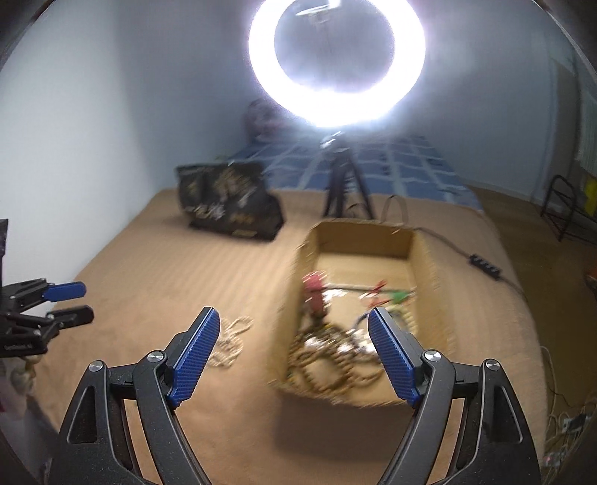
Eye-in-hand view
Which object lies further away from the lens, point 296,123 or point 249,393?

Point 296,123

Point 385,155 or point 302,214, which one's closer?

Point 302,214

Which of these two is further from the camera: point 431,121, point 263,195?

Point 431,121

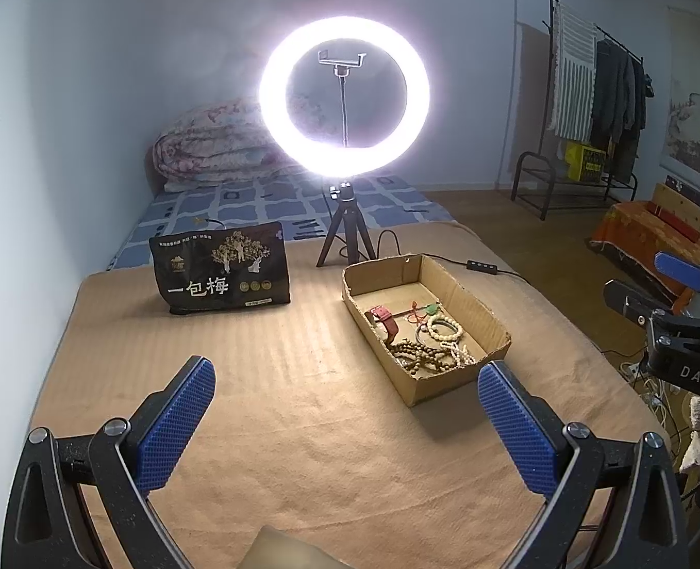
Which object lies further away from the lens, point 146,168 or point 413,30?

Point 413,30

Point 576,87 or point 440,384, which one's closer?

Point 440,384

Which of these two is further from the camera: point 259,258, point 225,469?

Point 259,258

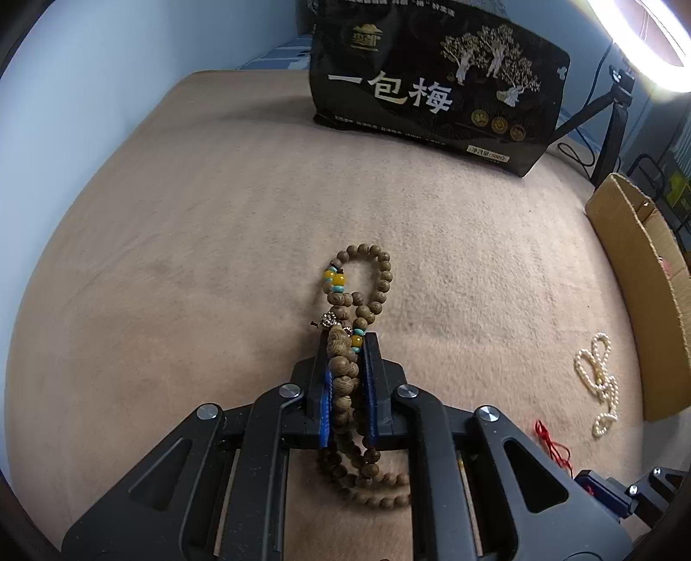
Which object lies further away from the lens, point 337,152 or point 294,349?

Point 337,152

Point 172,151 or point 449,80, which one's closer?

Point 449,80

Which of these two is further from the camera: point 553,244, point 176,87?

Point 176,87

